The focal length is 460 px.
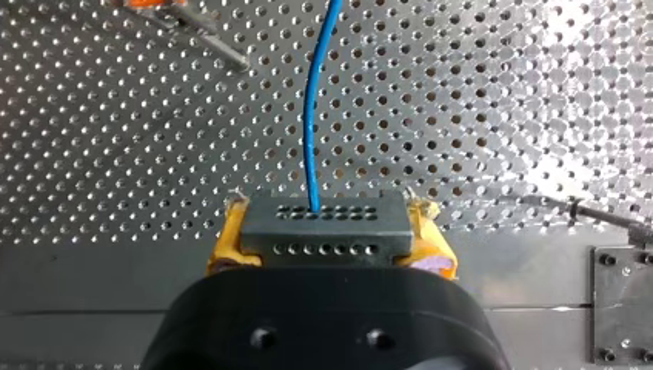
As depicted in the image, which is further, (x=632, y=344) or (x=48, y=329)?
(x=48, y=329)

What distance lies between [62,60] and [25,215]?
0.489ft

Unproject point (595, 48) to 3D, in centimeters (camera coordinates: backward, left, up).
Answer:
(-36.9, -21.6, 11.3)

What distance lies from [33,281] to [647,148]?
558mm

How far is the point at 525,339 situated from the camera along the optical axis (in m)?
0.40

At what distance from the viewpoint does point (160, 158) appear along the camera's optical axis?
0.42 metres

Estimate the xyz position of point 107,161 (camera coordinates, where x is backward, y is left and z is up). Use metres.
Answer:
(-0.424, 0.200, 0.027)

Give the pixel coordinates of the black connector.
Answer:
(322, 224)

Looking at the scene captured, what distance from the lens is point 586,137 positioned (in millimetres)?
376

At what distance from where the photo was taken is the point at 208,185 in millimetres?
415

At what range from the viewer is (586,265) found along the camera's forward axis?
0.39 m

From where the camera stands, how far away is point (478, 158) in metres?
0.39

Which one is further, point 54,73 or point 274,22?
point 54,73

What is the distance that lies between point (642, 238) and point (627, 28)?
193 millimetres

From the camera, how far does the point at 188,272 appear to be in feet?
1.40

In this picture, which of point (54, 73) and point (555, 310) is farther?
point (54, 73)

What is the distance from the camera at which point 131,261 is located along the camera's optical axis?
431mm

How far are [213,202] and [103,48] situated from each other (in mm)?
168
